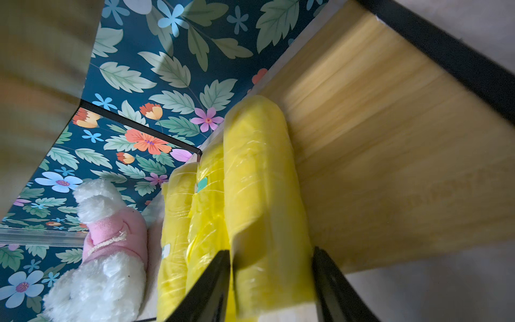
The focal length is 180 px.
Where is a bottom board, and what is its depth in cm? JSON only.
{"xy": [390, 153], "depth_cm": 10.5}
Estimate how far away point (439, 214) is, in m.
0.082
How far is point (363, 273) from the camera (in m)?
0.103
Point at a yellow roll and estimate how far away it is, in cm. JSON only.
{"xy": [261, 181], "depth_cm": 10.5}
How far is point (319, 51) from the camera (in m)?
0.180
